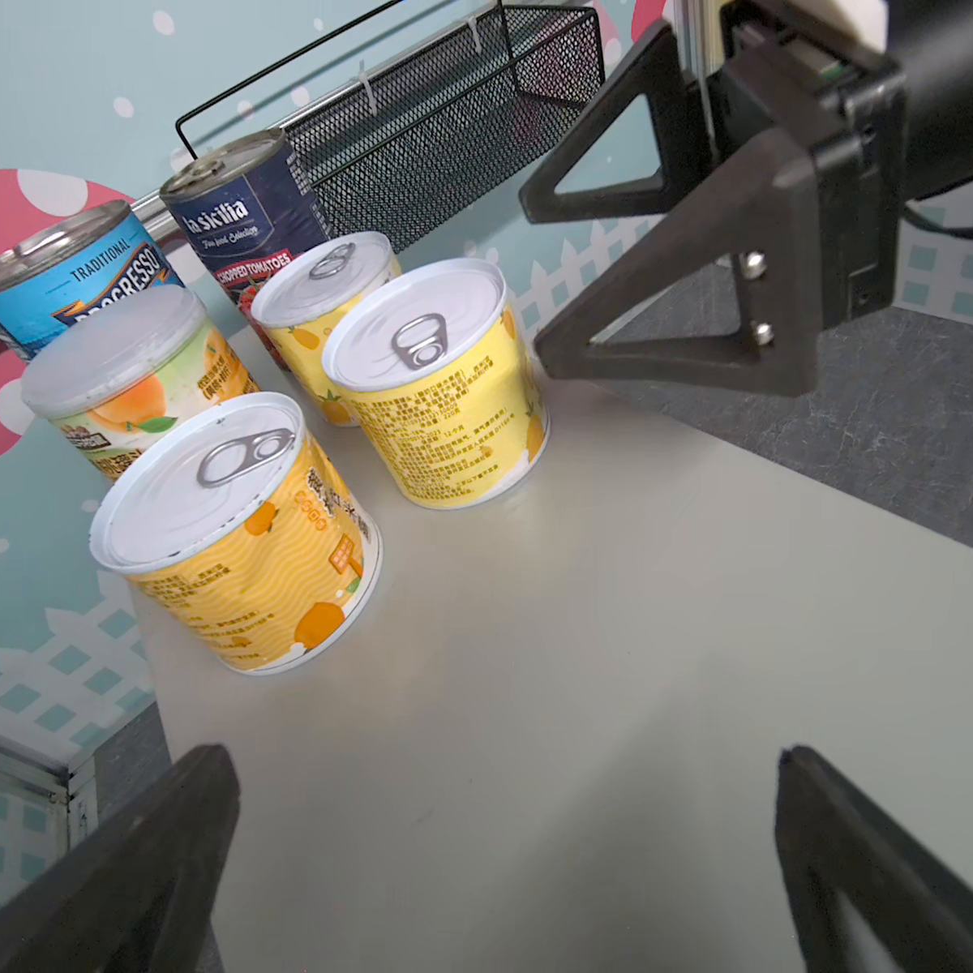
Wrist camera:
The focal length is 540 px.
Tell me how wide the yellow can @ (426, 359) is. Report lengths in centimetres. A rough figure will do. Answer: 7 centimetres.
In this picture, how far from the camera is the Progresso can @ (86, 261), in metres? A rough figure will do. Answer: 0.25 metres.
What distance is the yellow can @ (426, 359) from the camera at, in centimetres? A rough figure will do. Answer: 19 centimetres.
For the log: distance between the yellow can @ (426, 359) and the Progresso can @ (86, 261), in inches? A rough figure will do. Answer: 7 inches.
